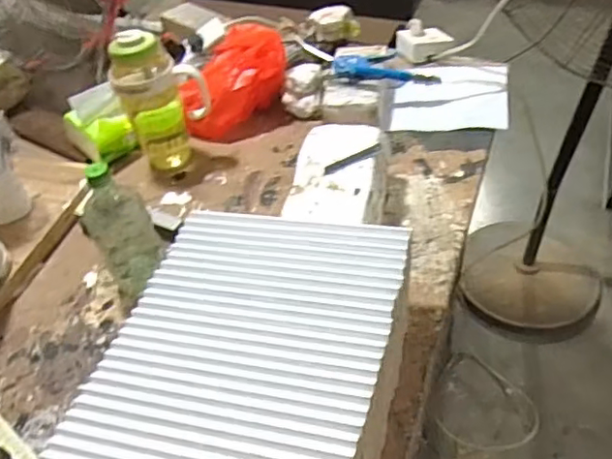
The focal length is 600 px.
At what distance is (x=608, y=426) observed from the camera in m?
1.415

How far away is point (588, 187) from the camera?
1.805m

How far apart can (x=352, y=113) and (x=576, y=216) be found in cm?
111.9

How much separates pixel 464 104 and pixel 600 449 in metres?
0.896

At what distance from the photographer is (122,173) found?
3.214ft

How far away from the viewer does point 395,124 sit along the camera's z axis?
40.12 inches

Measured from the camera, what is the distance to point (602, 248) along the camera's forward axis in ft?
5.776

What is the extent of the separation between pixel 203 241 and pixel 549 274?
115.2 centimetres

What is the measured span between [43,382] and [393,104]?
70.3 cm

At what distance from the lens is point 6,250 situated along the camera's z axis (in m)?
0.814

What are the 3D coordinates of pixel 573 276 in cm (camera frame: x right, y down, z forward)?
(70.6, 12.4, 159.1)

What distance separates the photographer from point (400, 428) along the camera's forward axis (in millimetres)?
652

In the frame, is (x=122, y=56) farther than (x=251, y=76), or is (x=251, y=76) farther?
(x=251, y=76)

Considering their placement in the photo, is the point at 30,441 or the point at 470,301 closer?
the point at 30,441

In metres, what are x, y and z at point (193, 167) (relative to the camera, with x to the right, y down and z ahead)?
(-0.186, -0.103, 0.995)

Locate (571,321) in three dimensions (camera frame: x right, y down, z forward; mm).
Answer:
(680, 234, 1543)

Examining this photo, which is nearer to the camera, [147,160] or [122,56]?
[122,56]

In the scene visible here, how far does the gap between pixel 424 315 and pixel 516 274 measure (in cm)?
97.3

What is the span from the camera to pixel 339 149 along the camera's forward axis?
0.822m

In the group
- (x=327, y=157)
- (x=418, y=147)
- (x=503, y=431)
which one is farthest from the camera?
(x=503, y=431)

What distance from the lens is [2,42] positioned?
102.6cm

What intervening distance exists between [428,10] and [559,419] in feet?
5.417

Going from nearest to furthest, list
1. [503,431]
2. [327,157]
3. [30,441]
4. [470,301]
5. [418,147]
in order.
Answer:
[30,441] < [327,157] < [418,147] < [503,431] < [470,301]
